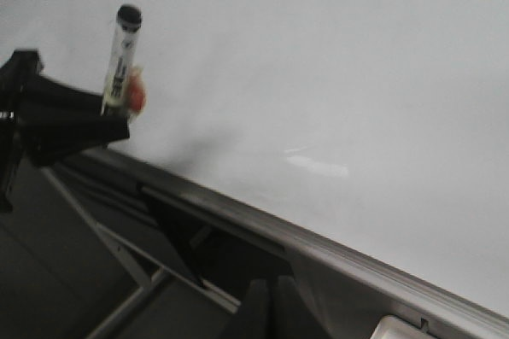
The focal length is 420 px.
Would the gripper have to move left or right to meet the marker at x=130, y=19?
Left
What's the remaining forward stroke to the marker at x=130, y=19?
About 17.3 cm
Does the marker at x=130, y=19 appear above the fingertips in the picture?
Yes
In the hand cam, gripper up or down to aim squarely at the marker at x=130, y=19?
Up
